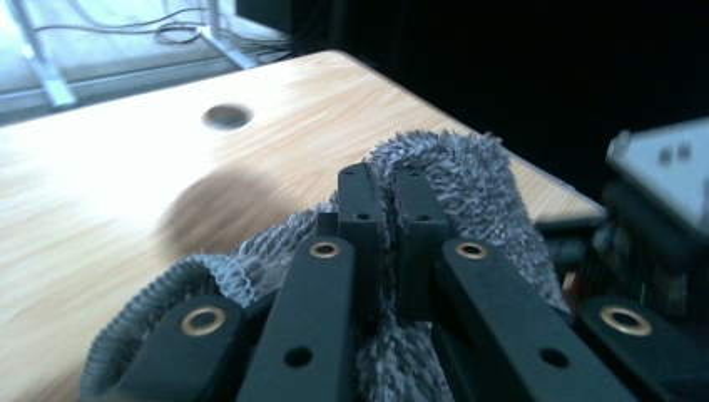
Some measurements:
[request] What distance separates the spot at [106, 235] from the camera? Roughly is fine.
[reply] About 28 cm.
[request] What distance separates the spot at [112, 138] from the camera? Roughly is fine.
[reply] About 35 cm.
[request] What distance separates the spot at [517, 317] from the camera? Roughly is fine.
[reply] About 6 cm.
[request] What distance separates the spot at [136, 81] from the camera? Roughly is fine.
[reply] About 151 cm.
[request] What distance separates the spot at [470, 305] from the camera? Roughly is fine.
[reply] About 6 cm.
